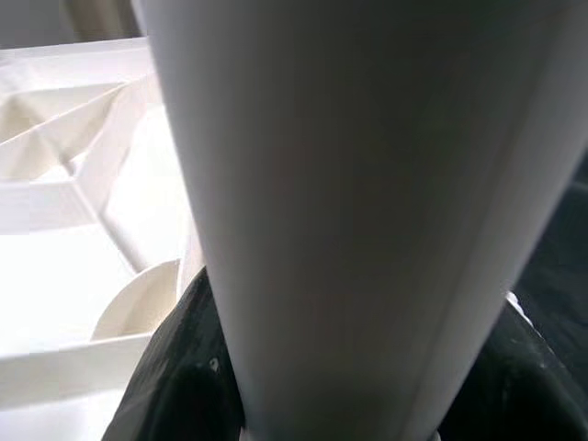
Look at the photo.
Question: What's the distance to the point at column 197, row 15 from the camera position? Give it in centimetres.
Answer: 4.1 cm

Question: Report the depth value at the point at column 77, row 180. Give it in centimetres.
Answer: 22.3 cm

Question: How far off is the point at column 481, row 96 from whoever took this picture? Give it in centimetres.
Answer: 4.1 cm

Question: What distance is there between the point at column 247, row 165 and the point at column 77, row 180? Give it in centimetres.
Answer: 21.6 cm

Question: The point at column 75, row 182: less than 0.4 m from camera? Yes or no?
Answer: Yes

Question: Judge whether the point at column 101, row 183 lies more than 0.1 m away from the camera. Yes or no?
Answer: Yes

